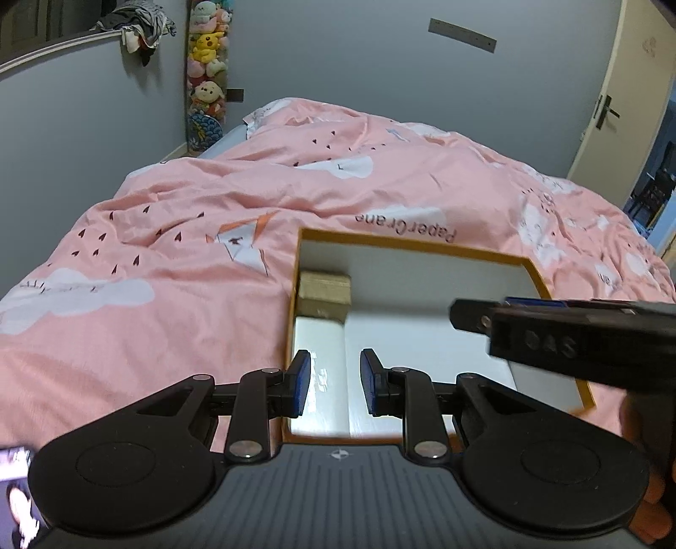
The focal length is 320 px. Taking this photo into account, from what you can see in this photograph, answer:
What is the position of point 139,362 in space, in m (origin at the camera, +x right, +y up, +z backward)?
(-0.164, -0.066, -0.213)

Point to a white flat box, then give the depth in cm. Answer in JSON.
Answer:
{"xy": [319, 338], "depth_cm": 34.1}

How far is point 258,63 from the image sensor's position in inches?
61.40

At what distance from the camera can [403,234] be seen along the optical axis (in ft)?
1.669

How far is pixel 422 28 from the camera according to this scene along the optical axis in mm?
1346

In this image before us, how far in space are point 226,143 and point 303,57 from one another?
3.882 ft

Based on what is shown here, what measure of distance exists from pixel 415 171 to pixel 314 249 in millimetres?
337

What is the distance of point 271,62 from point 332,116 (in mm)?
1181

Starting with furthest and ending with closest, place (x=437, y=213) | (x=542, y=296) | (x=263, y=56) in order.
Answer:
(x=263, y=56)
(x=437, y=213)
(x=542, y=296)

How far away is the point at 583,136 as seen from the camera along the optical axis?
1.482 metres

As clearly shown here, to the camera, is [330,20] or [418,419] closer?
[418,419]

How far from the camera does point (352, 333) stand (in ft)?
1.262

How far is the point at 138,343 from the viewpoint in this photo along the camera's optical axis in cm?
22.4

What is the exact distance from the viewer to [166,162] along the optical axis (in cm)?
48.0

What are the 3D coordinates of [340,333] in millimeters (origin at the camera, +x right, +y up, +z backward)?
(0, -58, -354)

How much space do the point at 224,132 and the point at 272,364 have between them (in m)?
2.086

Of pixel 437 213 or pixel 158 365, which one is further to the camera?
pixel 437 213

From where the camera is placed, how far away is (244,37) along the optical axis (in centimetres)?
142.7
